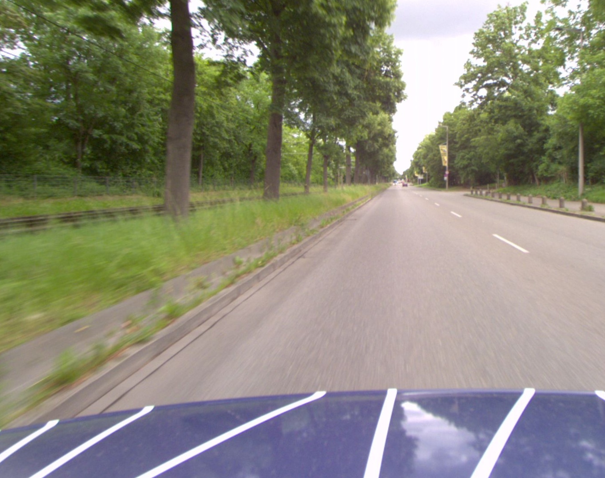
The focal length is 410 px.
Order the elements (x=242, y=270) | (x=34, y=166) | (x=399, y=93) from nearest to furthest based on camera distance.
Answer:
1. (x=242, y=270)
2. (x=399, y=93)
3. (x=34, y=166)

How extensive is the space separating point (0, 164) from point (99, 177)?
8111 mm

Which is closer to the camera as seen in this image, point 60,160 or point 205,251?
point 205,251

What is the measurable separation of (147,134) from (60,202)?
7.40 m

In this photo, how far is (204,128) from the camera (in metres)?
40.4

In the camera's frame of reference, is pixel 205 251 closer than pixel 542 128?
Yes

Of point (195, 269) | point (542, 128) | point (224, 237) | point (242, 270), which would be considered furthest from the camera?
point (542, 128)

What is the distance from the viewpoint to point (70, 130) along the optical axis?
3000 centimetres

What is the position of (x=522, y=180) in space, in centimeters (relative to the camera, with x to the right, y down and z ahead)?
(2376, -603, 3948)

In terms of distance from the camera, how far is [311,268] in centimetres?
842

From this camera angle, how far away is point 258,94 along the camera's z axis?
48.5 m

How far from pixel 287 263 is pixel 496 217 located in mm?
12351

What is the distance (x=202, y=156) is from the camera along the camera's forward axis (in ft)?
137

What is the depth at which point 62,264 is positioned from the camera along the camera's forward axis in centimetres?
560

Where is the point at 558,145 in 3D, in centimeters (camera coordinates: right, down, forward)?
(2012, -715, 2775)

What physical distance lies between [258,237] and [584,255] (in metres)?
7.05

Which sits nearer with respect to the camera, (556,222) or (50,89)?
(556,222)

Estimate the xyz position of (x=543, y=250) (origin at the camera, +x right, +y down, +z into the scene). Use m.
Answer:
(5.60, 0.33, 8.54)

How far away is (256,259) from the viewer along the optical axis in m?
8.31

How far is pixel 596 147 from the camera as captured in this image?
77.8 ft

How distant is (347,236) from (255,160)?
44.1 metres

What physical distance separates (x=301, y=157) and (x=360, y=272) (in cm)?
7388

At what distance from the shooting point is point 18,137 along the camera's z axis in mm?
23534
